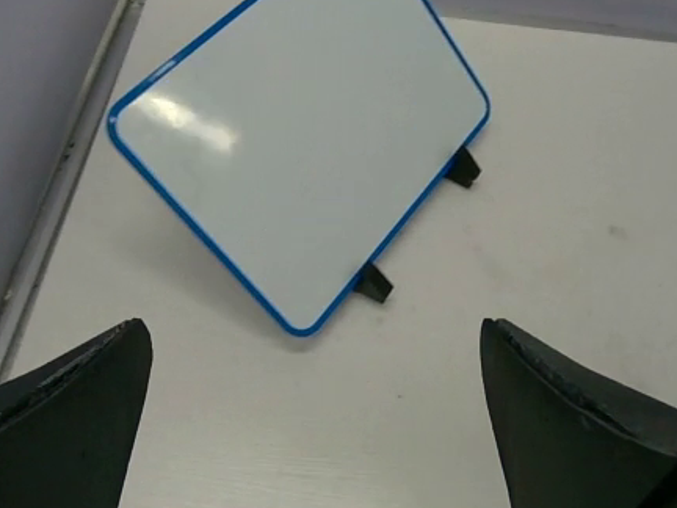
I want to know how far the surface at (x=224, y=218) is from the camera. Answer in inches. Number only.
16.6
Tell me the distance between the camera and the surface at (x=441, y=281). Answer in inches. Number only.
20.2
Tell me how far into the scene the surface at (x=44, y=314) sits, measured from the camera. Answer in inches. Number only.
19.0
Out of the surface at (x=163, y=243) and the surface at (x=599, y=27), which is closer in?
surface at (x=163, y=243)
Quick sanity check: the surface at (x=240, y=304) more than 11in out from the camera?
Yes.
Tell me the distance from the viewpoint to the surface at (x=318, y=333). Answer in inches. Number only.
19.1
